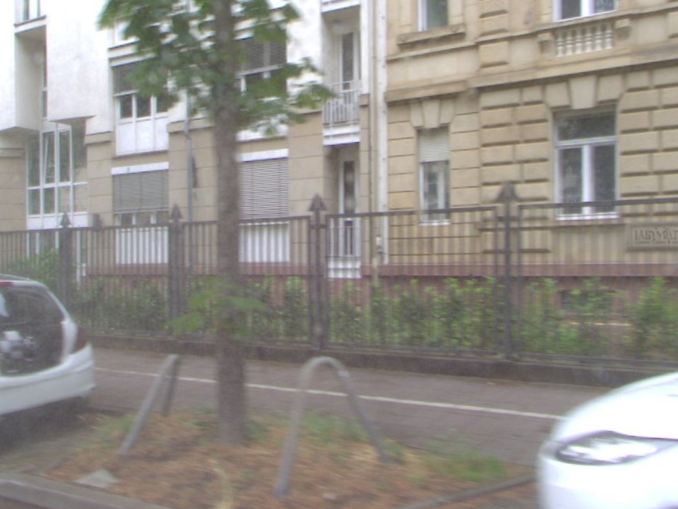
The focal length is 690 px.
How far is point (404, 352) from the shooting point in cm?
959

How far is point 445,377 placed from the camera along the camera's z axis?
8.22 m

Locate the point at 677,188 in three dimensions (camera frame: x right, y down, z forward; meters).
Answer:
(5.89, -1.11, 12.49)

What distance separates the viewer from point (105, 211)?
1939cm

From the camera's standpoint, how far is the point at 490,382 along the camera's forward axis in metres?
7.96

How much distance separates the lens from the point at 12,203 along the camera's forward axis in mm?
21721

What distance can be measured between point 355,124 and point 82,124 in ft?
31.6

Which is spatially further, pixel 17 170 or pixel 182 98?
pixel 17 170

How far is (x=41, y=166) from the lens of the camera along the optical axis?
23075mm

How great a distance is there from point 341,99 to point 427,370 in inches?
167

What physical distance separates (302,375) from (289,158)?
8.79 meters

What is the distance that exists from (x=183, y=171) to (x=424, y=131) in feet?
21.7

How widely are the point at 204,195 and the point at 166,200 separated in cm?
134

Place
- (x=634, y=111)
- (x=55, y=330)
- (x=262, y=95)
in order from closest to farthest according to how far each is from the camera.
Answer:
(x=262, y=95) → (x=55, y=330) → (x=634, y=111)

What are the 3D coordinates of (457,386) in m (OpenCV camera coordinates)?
(1.31, 1.41, 7.78)

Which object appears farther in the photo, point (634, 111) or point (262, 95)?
point (634, 111)

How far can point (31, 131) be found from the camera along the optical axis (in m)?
21.8

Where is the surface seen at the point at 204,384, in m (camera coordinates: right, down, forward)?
(-1.58, 1.46, 7.96)

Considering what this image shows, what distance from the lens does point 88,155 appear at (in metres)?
22.5

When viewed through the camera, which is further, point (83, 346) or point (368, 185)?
point (368, 185)

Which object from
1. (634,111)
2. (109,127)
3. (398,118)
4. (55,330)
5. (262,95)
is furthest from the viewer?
(109,127)

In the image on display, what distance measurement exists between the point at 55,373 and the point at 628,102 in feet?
35.9

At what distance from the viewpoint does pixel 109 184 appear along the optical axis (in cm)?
1932
